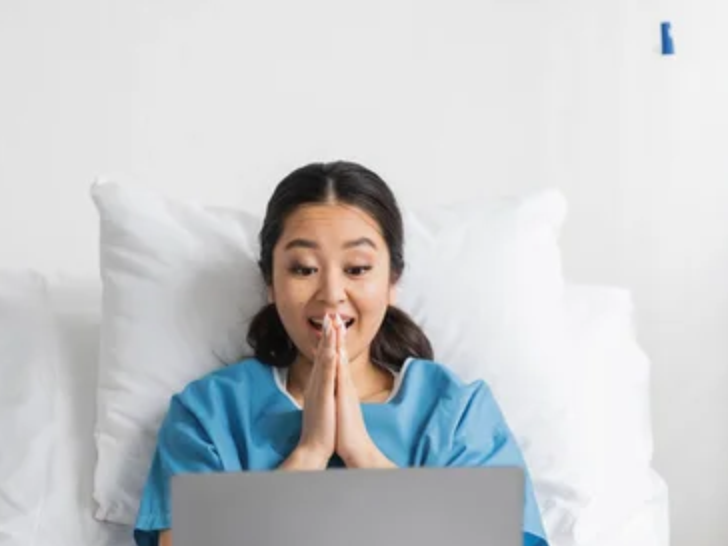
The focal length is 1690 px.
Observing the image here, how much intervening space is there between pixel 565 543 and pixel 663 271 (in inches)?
28.1

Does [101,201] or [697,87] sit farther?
[697,87]

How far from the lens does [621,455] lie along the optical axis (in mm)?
2374

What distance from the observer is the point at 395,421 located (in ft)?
7.02

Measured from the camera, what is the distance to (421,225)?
93.7 inches

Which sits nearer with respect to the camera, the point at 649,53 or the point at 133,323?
the point at 133,323

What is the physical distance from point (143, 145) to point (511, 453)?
84cm

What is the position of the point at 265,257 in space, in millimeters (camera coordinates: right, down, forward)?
(-131, -21, 2233)

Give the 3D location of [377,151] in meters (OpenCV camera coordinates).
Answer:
(0.02, -0.19, 2.71)

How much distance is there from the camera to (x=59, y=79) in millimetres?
2615

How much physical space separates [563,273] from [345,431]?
830 millimetres

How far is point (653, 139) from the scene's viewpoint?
276 cm

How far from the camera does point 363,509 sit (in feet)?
5.40

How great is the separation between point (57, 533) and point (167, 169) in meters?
0.70

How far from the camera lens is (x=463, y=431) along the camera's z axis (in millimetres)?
2137

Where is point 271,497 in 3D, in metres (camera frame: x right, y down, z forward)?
(-0.09, 0.22, 1.64)

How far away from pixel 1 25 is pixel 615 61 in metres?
0.98

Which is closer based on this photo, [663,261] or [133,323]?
[133,323]

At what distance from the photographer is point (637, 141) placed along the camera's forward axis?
2.76 m

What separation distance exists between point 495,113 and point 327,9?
0.32 m

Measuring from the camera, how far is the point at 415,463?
213cm
